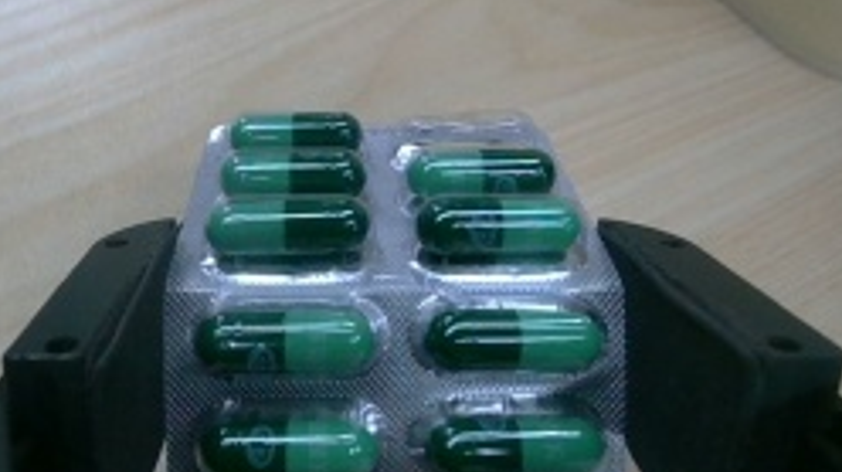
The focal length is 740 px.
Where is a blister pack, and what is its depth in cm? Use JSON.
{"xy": [395, 453], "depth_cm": 8.2}
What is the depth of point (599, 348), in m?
0.083
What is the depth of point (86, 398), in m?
0.067
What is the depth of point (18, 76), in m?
0.163
